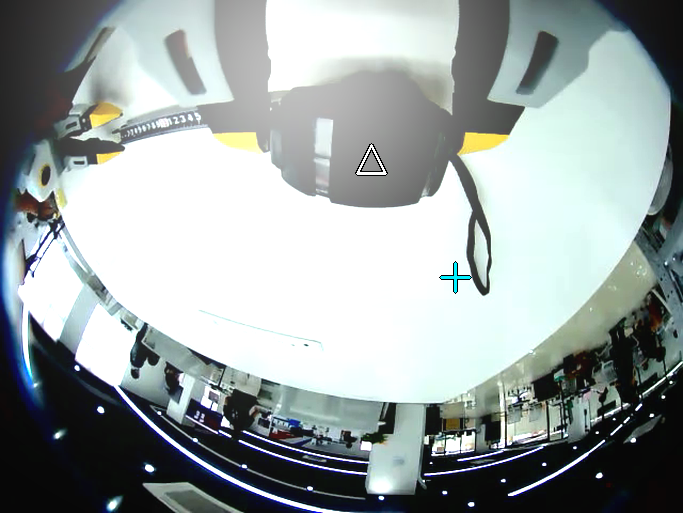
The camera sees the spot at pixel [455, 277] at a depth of 0.216 metres.
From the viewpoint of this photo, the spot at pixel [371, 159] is 0.070 metres away.
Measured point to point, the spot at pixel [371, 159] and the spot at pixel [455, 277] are 0.188 metres apart.
